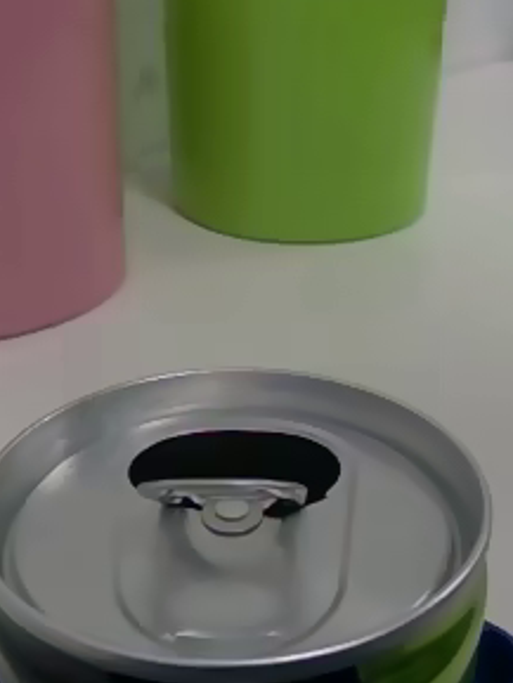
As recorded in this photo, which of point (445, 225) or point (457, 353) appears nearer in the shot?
point (457, 353)

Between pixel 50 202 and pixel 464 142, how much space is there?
36.5 centimetres

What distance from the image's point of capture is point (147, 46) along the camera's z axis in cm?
58.5

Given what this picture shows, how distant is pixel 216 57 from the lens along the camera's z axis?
0.466 metres

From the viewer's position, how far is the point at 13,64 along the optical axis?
35.5 cm

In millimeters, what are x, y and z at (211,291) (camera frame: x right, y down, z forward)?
(-22, -24, 447)

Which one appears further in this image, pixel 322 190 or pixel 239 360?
pixel 322 190

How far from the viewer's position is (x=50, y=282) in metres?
0.405

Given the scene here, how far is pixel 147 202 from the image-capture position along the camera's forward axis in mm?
556

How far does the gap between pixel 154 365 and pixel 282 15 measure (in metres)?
0.183

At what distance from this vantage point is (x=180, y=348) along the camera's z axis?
0.397m

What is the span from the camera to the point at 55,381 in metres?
0.374

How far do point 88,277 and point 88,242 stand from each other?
17mm

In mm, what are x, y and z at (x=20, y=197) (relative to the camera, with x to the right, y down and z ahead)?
(-97, -59, 380)

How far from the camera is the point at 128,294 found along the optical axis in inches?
17.50

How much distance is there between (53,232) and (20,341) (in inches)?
1.96

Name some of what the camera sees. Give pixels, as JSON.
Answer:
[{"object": "silver-topped aluminum can", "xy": [230, 608]}]

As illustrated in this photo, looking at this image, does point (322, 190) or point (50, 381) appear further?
point (322, 190)
